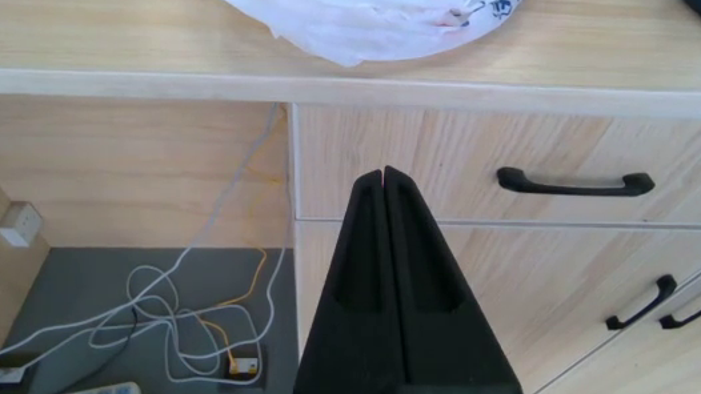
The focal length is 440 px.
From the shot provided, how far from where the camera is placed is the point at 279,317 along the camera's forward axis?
1131 millimetres

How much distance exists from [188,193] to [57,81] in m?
0.845

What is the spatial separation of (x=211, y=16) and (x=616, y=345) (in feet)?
2.127

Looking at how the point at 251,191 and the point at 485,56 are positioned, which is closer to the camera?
the point at 485,56

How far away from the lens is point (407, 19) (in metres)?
0.264

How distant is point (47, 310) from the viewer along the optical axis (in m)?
1.099

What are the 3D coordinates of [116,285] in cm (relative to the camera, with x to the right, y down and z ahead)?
(-60.6, 23.1, 115.0)

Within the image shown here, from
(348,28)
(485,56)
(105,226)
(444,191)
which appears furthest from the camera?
(105,226)

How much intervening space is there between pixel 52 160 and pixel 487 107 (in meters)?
1.001

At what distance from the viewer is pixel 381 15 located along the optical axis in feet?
0.859

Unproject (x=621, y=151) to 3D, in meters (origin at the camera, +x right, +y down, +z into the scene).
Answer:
(0.202, -0.034, 0.328)

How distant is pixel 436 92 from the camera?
0.905 ft

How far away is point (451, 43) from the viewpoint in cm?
28.3

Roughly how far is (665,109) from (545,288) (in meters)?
0.247

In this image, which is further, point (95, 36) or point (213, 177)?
point (213, 177)

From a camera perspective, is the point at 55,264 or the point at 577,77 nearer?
the point at 577,77

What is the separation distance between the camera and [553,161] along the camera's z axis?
1.100 ft

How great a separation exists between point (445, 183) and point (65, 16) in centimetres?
28.2

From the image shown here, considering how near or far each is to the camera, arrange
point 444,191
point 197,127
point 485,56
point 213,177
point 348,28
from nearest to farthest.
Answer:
point 348,28 → point 485,56 → point 444,191 → point 197,127 → point 213,177

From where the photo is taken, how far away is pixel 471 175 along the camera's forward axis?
34.3cm

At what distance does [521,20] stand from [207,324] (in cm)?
101.8

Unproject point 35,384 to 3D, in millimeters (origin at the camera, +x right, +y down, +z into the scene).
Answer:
(-714, 425, 1003)

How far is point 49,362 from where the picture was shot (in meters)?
1.030
